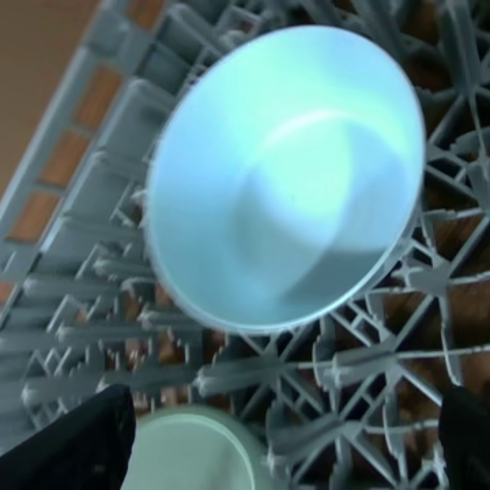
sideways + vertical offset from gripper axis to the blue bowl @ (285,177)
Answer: 0.1 inches to the left and 0.4 inches up
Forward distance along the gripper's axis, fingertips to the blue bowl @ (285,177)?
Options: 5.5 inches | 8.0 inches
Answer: 5.5 inches
